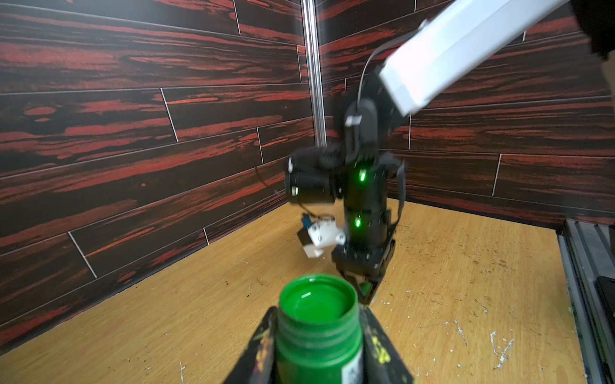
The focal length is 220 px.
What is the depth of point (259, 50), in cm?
61.9
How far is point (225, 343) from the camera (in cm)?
33.2
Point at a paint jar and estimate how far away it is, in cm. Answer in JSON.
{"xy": [319, 336], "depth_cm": 6.1}
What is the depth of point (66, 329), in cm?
38.8
